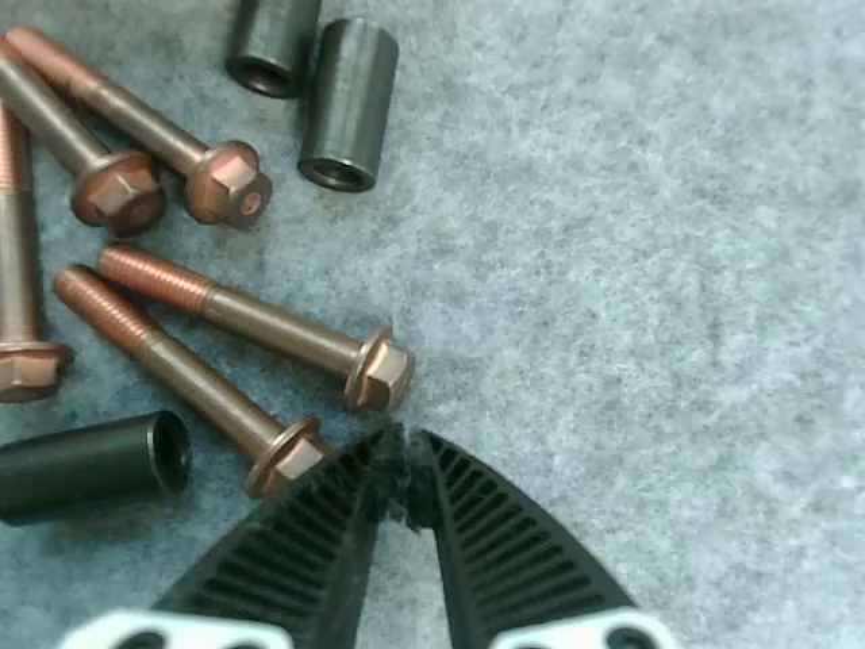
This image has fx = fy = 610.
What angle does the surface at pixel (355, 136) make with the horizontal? 18°
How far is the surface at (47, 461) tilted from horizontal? 12°
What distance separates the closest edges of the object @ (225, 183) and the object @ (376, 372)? 1.0 centimetres
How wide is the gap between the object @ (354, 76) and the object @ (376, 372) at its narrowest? 2.9 centimetres
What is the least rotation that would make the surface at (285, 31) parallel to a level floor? 18°
